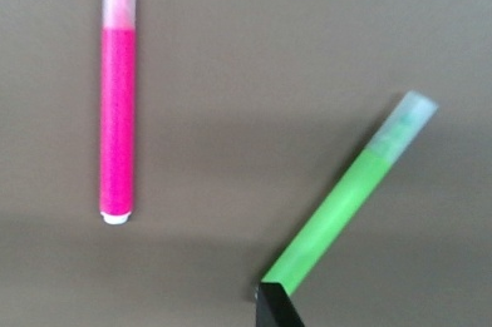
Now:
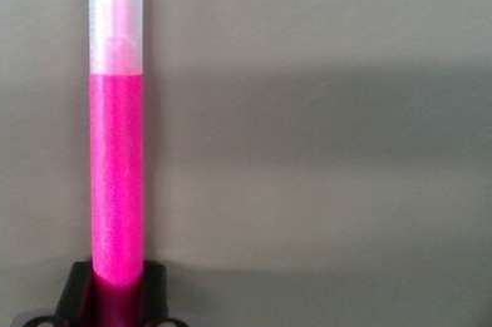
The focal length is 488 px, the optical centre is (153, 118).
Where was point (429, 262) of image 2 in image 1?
[252, 168]
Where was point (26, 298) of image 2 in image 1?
[1, 175]
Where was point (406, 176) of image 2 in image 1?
[241, 114]
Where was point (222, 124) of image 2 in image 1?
[136, 72]
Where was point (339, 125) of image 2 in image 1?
[204, 79]
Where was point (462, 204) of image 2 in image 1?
[272, 134]
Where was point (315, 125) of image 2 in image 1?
[190, 78]
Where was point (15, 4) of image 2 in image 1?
out of view
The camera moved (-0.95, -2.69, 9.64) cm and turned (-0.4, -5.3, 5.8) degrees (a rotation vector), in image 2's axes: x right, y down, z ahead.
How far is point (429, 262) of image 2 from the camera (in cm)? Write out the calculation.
In image 1: (252, 168)
Lens distortion: small
With the camera's turn undone = (252, 168) rotated by (0.4, 5.3, -5.8) degrees = (304, 153)
Disparity in x = 304 - 429 = -125 px
Pixels from centre = 304 - 153 = 151 px
Depth = (focal length · move right - pixels from centre · move ahead) / disparity = (488 · (-0.95) - 151 · 9.64) / (-125) = (-463.6 - 1455.64) / (-125) = -1919.24 / (-125) = 15.4 cm
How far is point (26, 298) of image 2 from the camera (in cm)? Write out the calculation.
In image 1: (1, 175)
Lens distortion: small
With the camera's turn undone = (1, 175) rotated by (0.4, 5.3, -5.8) degrees = (55, 183)
Disparity in y = 183 - 298 = -115 px
Pixels from centre = 183 - 118 = 65 px
Depth = (focal length · move down - pixels from centre · move ahead) / disparity = (488 · (-2.69) - 65 · 9.64) / (-115) = (-1312.72 - 626.6) / (-115) = -1939.32 / (-115) = 16.9 cm
